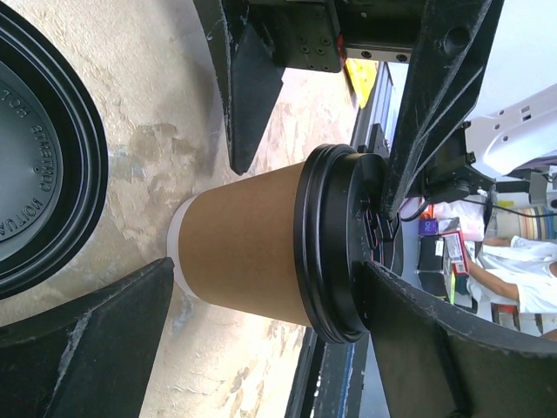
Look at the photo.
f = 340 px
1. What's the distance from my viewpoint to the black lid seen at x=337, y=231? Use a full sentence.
The scene depth at the black lid seen at x=337, y=231 is 0.121 meters.
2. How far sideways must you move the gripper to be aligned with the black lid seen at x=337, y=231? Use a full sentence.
The sideways correction needed to align the end effector with the black lid seen at x=337, y=231 is 0.027 meters right.
